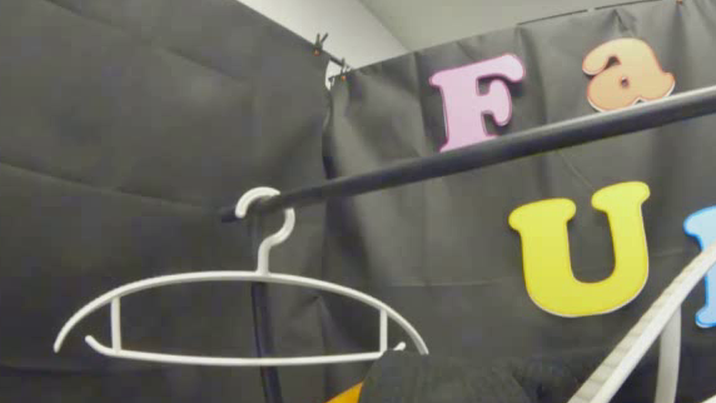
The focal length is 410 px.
the spot at (503, 6) depth - 246.6 centimeters
the spot at (250, 341) depth (from camera) - 85.7 centimeters
camera-nearest of the spot at (217, 113) and the spot at (382, 73) - the spot at (217, 113)
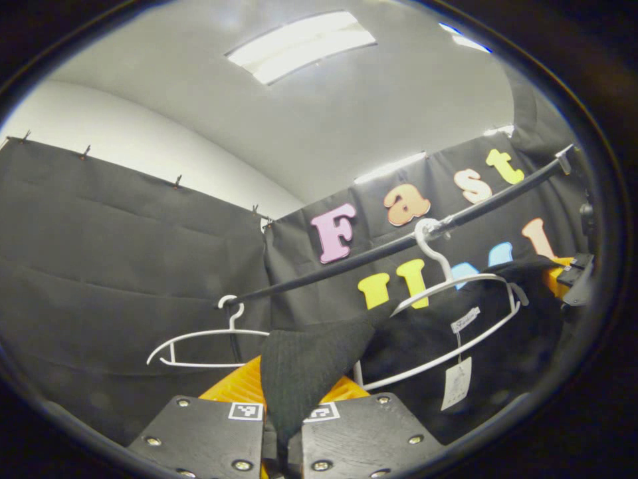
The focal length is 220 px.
the spot at (454, 179) depth - 97.0 centimeters
the black rail at pixel (362, 256) depth (from camera) - 31.3 centimeters
camera-nearest of the spot at (162, 372) and the spot at (303, 97) - the spot at (162, 372)
